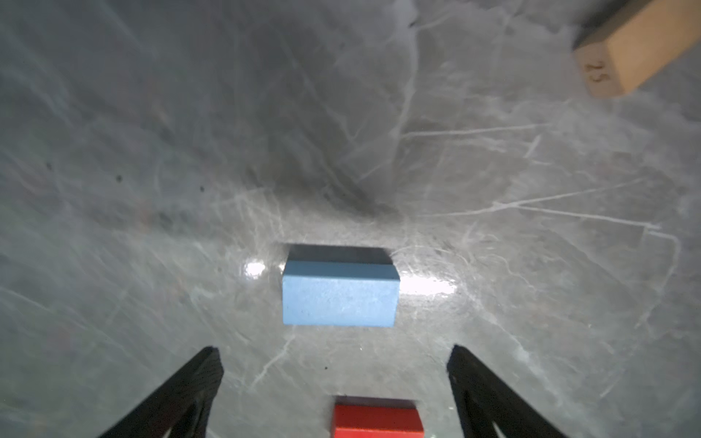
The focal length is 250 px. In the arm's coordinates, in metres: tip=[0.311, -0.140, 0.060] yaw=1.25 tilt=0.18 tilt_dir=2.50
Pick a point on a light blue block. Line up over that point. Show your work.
Light blue block: at (332, 294)
Going straight down, the gripper lands at: (338, 305)
Gap right in the picture ≈ -0.004 m
Gap up in the picture ≈ 0.005 m
Picture right, in the arm's axes = (cos(yaw), sin(yaw)) = (cos(1.25), sin(1.25)) = (0.315, 0.949)
Picture up, in the arm's axes = (-sin(yaw), cos(yaw)) = (-0.949, 0.315)
Move = gap right × picture right + gap up × picture up = -0.004 × (0.315, 0.949) + 0.005 × (-0.949, 0.315) = (-0.006, -0.002) m
Target = tip + move = (0.311, -0.140) + (-0.006, -0.002) = (0.305, -0.142) m
Distance to move = √((-0.006)² + (-0.002)²) = 0.006 m
Lined up before moving (within 0.02 m)? 0.006 < 0.02, so yes
